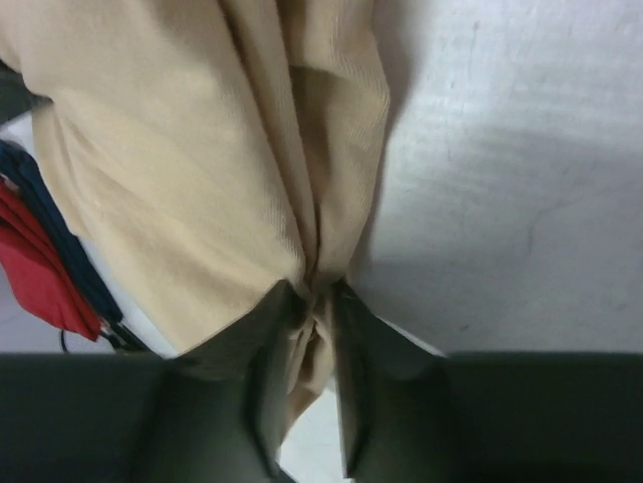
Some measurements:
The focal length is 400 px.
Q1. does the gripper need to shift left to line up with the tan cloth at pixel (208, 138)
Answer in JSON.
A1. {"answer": true}

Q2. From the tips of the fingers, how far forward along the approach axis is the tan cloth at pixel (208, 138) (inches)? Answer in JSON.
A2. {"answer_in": 0.6}

